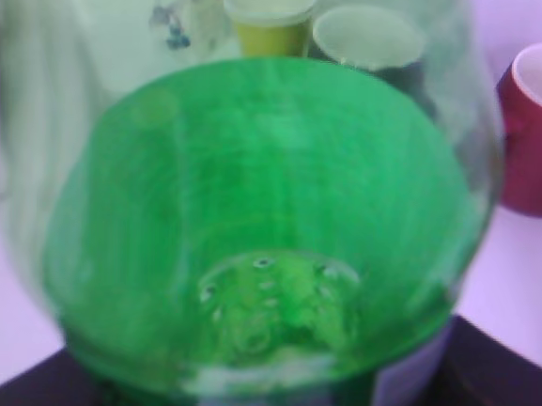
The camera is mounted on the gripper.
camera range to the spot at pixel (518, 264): 32 cm
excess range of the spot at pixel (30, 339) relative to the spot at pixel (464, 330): 22 cm
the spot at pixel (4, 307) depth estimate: 32 cm
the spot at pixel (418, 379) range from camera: 7 cm
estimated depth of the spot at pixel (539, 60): 31 cm
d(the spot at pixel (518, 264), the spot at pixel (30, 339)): 33 cm
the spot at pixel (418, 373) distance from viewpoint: 7 cm
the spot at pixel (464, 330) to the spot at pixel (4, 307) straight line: 32 cm
